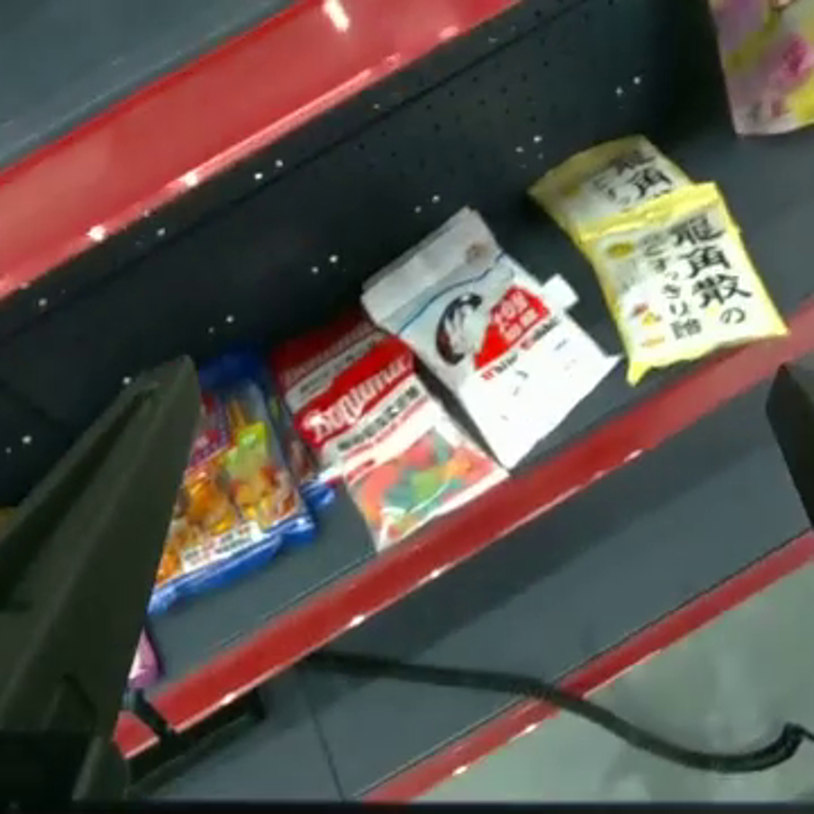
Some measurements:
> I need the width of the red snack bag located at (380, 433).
11.3 cm or so.
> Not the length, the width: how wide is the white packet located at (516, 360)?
It measures about 12.6 cm.
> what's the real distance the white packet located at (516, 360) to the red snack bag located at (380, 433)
~13.5 cm
